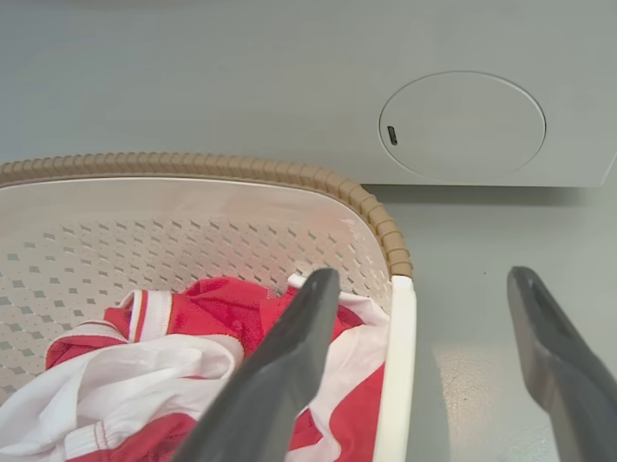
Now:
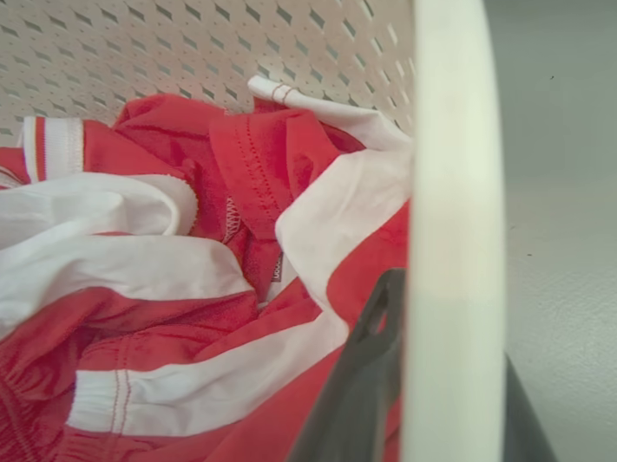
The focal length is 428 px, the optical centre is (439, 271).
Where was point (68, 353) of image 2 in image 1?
[148, 459]
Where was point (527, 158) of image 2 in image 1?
[466, 328]
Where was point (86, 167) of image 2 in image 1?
[171, 326]
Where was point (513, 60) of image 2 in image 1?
[459, 262]
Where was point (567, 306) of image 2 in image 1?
[492, 432]
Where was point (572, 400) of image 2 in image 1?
out of view
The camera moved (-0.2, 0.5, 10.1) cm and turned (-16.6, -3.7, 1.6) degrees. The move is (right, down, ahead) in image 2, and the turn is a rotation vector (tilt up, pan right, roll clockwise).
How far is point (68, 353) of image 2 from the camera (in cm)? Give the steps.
Same point in image 1: (148, 459)
Lens distortion: too large to triangulate
Depth by eye ≈ 15.7 cm
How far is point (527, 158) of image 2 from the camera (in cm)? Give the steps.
Same point in image 1: (466, 328)
Lens distortion: small
Without the rotation = (466, 328) rotated by (16.6, 3.7, -1.6) degrees = (494, 202)
Shift in y = 202 − 158 = 44 px
Pixels from centre = 202 − 271 = -69 px
Depth = (focal length × move down − pixels from centre × move ahead) ÷ shift = (428 × 0.5 − (-69) × 10.1) ÷ 44 = (214 − (-696.9)) ÷ 44 = 910.9 ÷ 44 = 20.7 cm
